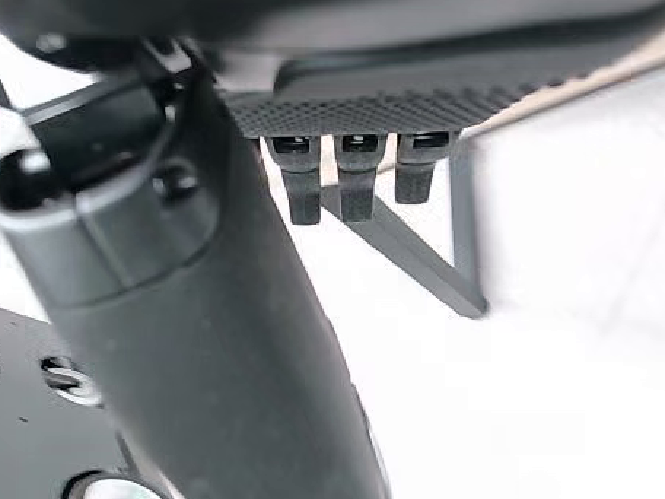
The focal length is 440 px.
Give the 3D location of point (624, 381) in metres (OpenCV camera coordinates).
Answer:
(0.268, 0.122, 0.426)

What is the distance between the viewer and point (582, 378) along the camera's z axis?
1.467 ft

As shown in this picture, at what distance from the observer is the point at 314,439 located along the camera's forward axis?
0.223ft

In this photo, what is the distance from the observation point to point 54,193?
5.0cm

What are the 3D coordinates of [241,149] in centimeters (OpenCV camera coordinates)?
(-1.3, -1.4, 6.1)

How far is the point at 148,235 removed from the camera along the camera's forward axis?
0.162ft

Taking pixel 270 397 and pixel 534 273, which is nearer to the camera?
pixel 270 397

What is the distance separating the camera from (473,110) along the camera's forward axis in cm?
8.5

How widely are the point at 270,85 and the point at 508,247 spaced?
0.543m

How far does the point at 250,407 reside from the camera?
0.203ft

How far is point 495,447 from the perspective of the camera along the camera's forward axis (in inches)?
18.47

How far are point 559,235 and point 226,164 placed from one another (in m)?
0.541

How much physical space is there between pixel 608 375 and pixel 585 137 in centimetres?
28.6

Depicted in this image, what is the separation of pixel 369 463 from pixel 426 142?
88 mm

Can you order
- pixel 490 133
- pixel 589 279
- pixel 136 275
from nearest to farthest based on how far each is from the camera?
pixel 136 275 → pixel 589 279 → pixel 490 133

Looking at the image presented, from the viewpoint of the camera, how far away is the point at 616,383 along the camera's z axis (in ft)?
1.409

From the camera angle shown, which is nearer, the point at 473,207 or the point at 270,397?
the point at 270,397

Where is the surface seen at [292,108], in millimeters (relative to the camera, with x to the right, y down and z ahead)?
(-8, -26, 80)

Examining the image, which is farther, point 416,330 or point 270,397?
point 416,330

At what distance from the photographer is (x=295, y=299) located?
65 millimetres

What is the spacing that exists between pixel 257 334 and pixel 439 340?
0.531m

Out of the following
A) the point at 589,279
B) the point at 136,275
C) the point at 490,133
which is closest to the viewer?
the point at 136,275

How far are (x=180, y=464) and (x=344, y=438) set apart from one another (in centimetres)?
2.6
